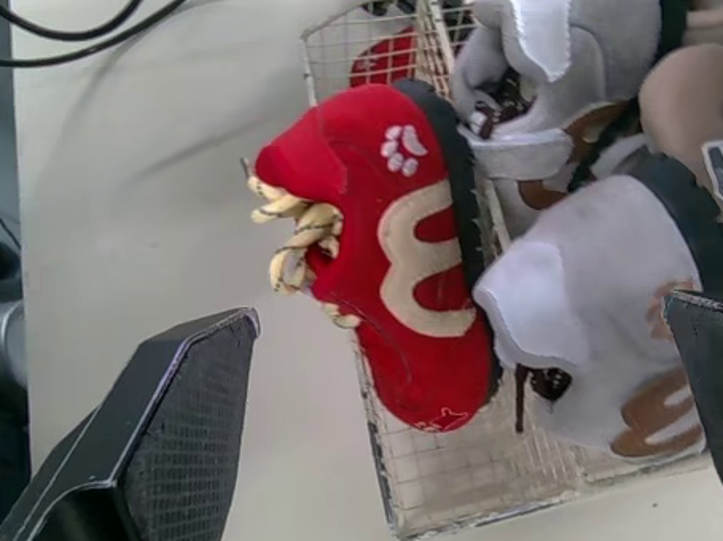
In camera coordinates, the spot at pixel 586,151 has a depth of 22.7 centimetres.
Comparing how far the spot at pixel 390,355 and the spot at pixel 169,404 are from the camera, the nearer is the spot at pixel 169,404.
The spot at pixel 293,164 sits 20.6 centimetres from the camera.
